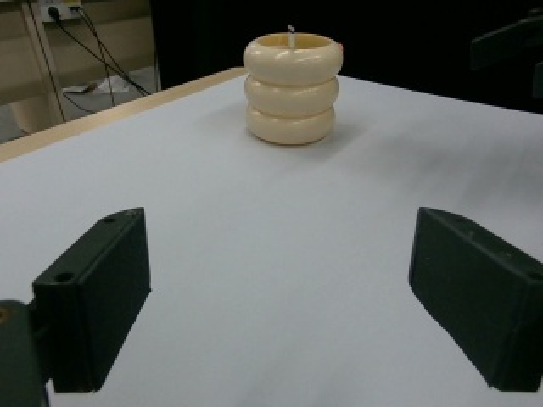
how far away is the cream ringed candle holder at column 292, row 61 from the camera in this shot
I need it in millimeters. 348mm
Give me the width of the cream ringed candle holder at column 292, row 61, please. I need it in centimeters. 9.8cm
